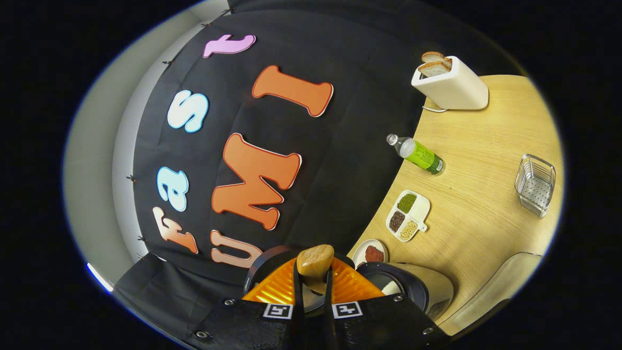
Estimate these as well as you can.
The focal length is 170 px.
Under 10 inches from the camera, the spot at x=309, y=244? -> No.
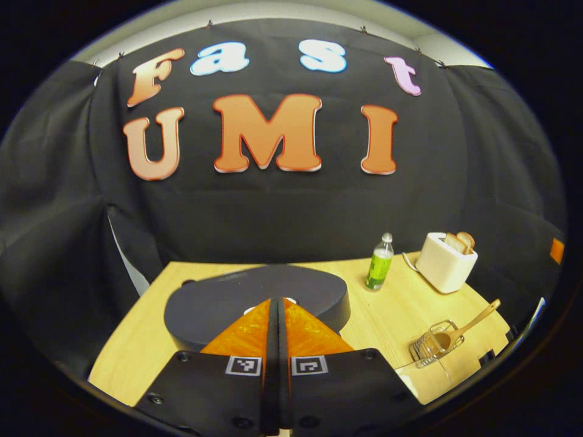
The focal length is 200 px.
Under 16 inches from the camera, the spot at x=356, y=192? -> No.
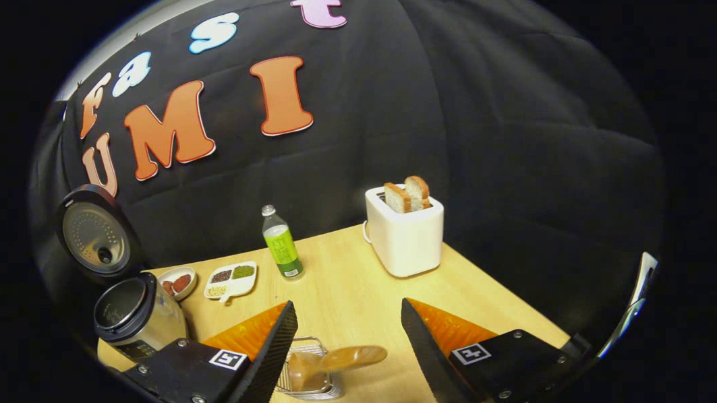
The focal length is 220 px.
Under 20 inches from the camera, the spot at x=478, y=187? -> No.
